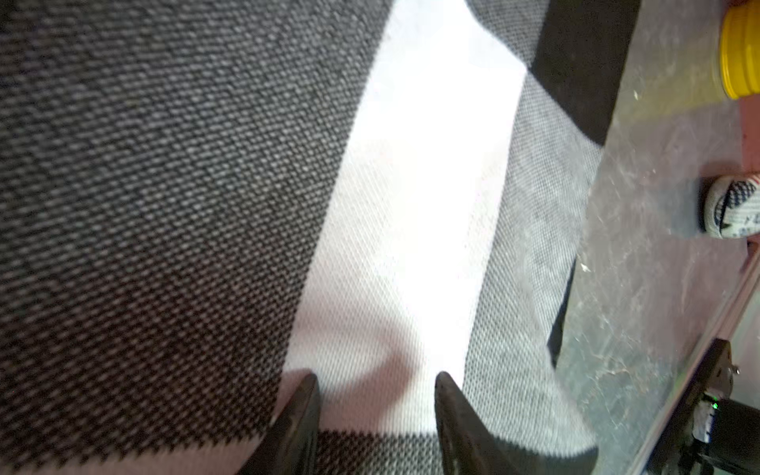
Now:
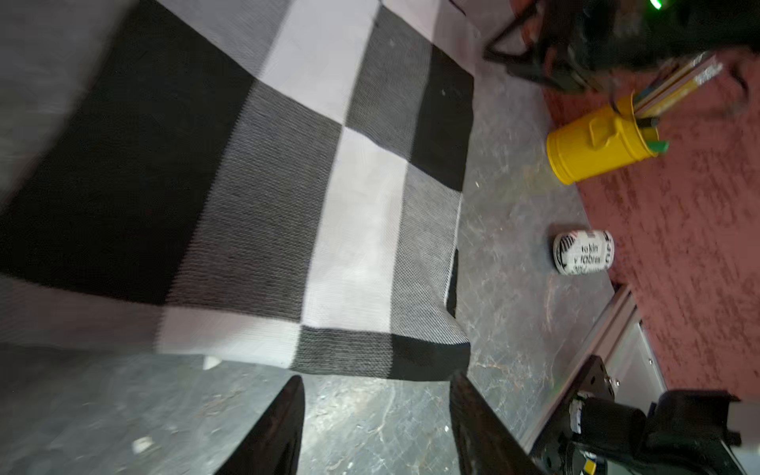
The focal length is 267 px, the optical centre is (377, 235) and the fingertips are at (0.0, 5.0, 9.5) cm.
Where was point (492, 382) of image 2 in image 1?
[619, 391]
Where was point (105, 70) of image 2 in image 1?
out of view
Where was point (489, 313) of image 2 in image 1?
[626, 299]
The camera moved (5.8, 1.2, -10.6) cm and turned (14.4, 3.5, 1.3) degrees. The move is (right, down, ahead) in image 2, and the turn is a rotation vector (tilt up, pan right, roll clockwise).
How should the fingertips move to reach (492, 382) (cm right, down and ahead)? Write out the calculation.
Match in image 1: (619, 391)
Lens distortion: small
With the camera's turn undone = (619, 391) rotated by (-14.4, -3.5, -1.3) degrees = (640, 478)
Parallax in x = 640 - 492 = 148 px
Pixels from centre = 640 - 377 = 263 px
Depth = (focal length * move right - pixels from centre * move ahead) / parallax = (267 * 5.8 - 263 * (-10.6)) / 148 = (1548.6 - (-2787.8)) / 148 = 4336.4 / 148 = 29.3 cm
Right of the camera ~ 12.7 cm
Down from the camera ~ 15.1 cm
Offset = (right, down, depth) - fingertips = (12.7, 15.1, 29.3) - (0.0, 5.0, 9.5) = (12.7, 10.1, 19.8) cm
Between the fingers? no
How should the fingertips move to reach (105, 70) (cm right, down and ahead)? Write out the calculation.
Match in image 1: out of view, so can't triangulate
Estimated depth ~ 17.3 cm
Right of the camera ~ -17.7 cm
Down from the camera ~ -10.1 cm
Offset = (right, down, depth) - fingertips = (-17.7, -10.1, 17.3) - (0.0, 5.0, 9.5) = (-17.7, -15.1, 7.8) cm
Between the fingers? no
